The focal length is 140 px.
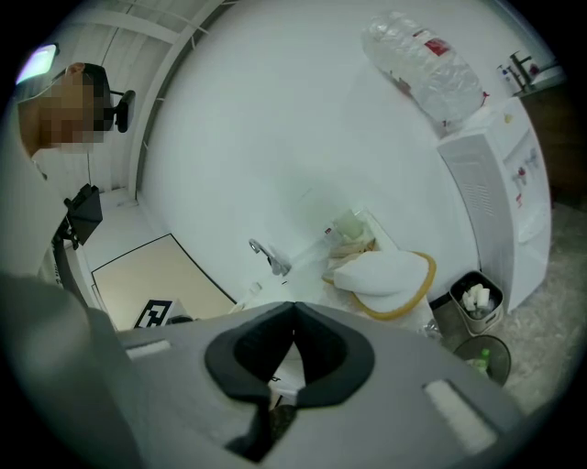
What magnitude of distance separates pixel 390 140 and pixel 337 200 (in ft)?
1.084

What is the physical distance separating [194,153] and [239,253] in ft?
2.506

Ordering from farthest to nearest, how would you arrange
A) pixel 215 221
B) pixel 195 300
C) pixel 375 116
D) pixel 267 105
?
pixel 195 300, pixel 215 221, pixel 267 105, pixel 375 116

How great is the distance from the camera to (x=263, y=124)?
1.809 feet

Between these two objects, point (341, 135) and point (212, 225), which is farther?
point (212, 225)

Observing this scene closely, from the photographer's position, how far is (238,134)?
609mm

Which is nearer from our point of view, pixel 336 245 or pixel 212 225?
pixel 336 245

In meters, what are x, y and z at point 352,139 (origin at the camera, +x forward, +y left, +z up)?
(0.468, -0.227, 0.373)

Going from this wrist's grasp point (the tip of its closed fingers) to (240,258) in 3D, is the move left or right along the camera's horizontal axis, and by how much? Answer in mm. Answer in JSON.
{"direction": "left", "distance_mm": 369}

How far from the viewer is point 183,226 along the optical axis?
105.8cm

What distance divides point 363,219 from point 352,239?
0.336ft

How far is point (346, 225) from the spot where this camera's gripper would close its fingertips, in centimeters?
42.8

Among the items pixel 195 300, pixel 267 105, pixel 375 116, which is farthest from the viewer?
pixel 195 300

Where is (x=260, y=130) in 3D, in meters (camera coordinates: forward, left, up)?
(0.568, 0.172, 0.496)

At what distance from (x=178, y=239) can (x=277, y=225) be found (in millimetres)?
1211

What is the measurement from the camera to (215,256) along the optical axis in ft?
3.324

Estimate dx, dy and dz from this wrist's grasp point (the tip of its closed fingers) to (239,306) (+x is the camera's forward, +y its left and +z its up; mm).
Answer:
(711, 362, -433)

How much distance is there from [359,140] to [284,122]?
332mm

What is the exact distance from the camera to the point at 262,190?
675 mm

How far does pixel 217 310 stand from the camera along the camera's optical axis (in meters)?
1.081

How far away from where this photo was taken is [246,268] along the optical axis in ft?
3.023

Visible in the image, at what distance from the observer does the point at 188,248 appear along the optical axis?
3.757 feet

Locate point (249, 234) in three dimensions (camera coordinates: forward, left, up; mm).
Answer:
(798, 271, -6)

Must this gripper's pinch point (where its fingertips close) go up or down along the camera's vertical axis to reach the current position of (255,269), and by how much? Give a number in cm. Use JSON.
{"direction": "down", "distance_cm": 19.3}

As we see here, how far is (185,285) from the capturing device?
1.020 meters

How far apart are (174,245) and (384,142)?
70.73 inches
